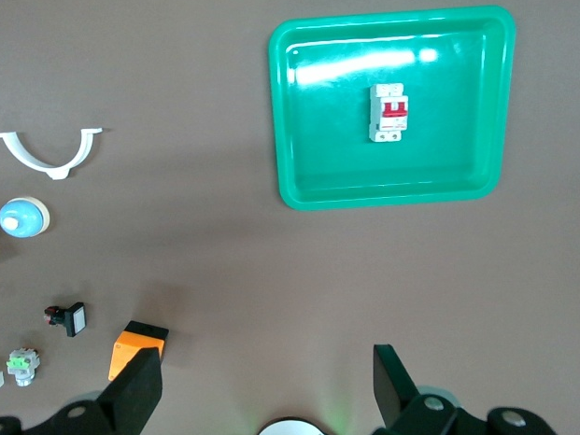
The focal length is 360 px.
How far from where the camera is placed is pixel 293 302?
0.63 meters

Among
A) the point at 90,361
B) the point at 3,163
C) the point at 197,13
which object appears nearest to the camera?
the point at 197,13

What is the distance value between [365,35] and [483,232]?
363 mm

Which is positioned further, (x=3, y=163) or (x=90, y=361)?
(x=90, y=361)

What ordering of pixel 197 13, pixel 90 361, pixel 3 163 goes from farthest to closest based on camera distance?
1. pixel 90 361
2. pixel 3 163
3. pixel 197 13

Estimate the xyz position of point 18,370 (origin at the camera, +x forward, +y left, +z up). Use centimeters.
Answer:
(62.8, 47.8, -26.9)

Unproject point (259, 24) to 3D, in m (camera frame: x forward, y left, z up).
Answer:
(0.501, 0.043, 0.268)

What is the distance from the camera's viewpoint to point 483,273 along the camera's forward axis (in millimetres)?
616

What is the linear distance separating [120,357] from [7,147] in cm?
36.8

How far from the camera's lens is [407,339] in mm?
653

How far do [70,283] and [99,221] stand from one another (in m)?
0.13

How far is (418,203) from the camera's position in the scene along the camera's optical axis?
57.8 centimetres

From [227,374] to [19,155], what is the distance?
502 millimetres

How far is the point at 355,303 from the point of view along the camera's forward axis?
0.63 meters

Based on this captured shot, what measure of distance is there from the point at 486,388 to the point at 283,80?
0.68 metres

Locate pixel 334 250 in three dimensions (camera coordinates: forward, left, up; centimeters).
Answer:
(60.1, -7.4, -5.5)

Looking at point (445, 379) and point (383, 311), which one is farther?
point (445, 379)

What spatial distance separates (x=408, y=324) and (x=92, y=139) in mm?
606

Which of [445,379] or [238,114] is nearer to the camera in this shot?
[238,114]

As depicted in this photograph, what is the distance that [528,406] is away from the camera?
2.305 feet

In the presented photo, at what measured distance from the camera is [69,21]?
0.50 m

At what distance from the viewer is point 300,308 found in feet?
2.08

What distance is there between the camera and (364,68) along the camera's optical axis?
0.52m
